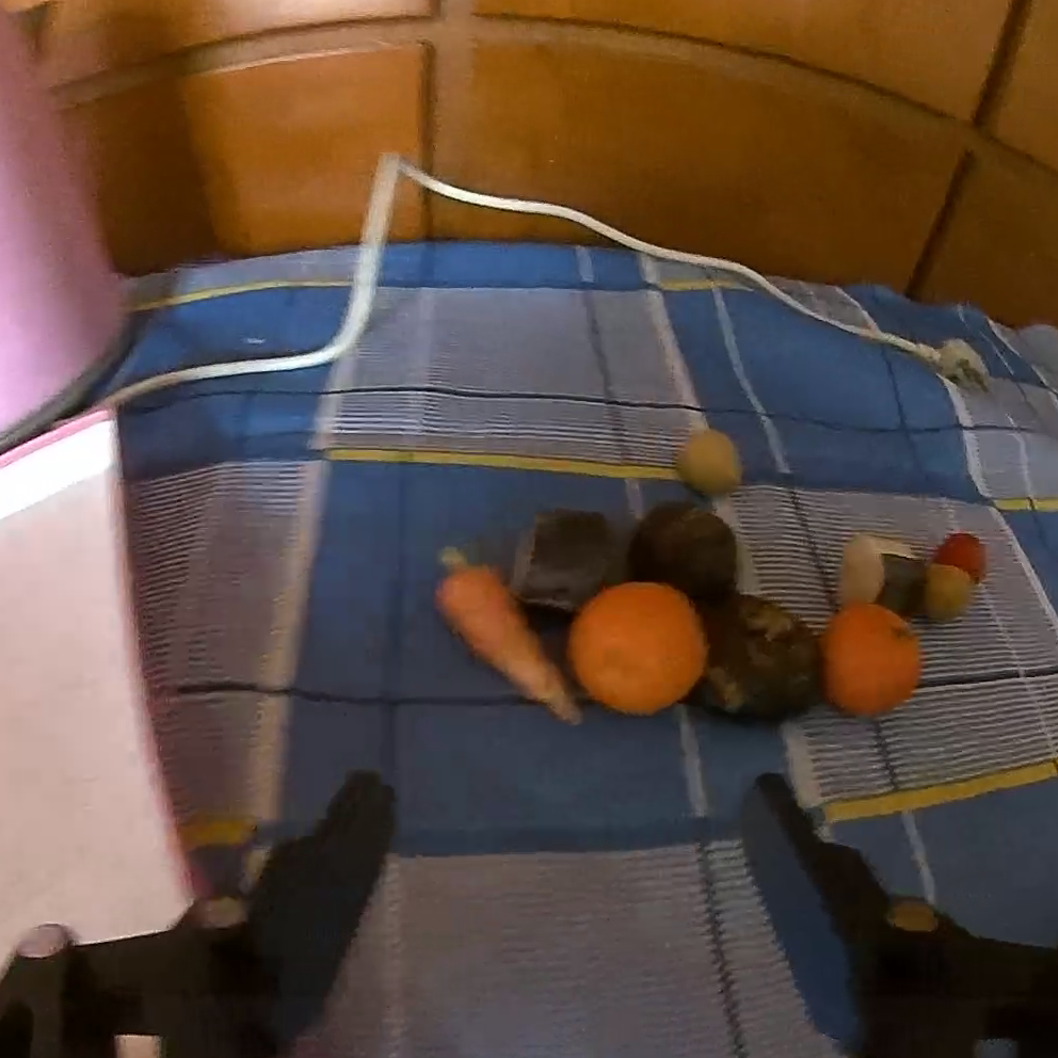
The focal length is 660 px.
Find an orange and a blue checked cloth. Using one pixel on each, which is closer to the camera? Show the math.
Orange: at (637, 640), depth ≈ 19.3 cm
Blue checked cloth: at (578, 1040), depth ≈ 14.7 cm
Comparison: 14.7 < 19.3
Answer: blue checked cloth
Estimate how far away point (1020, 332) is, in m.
0.467
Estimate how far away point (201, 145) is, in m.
0.299
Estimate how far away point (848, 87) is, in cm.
31.0
